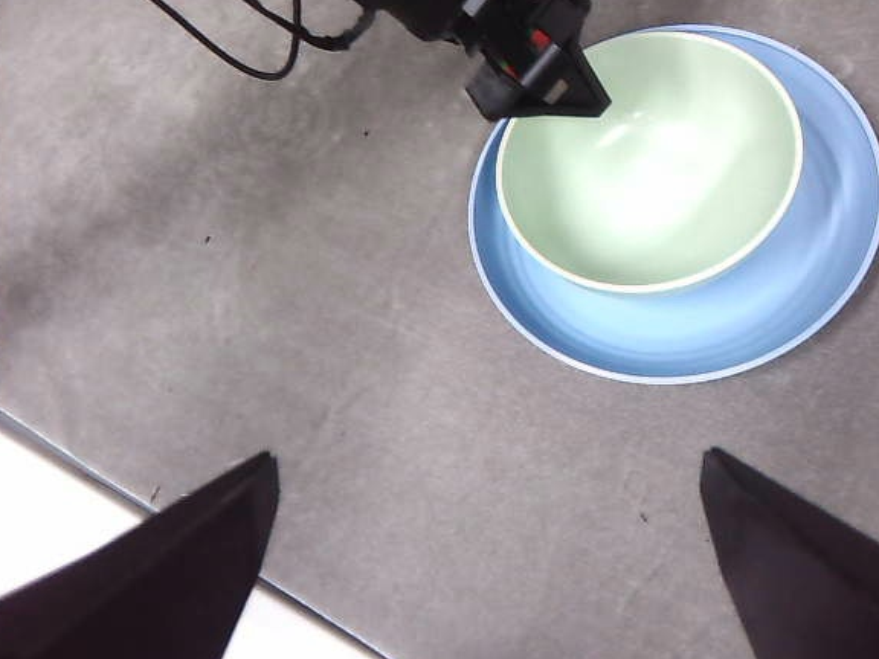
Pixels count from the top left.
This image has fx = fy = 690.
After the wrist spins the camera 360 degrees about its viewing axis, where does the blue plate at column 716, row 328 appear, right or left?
Right.
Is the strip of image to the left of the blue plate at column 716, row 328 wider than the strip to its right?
Yes.
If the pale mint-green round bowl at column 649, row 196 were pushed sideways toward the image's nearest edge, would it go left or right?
Right.
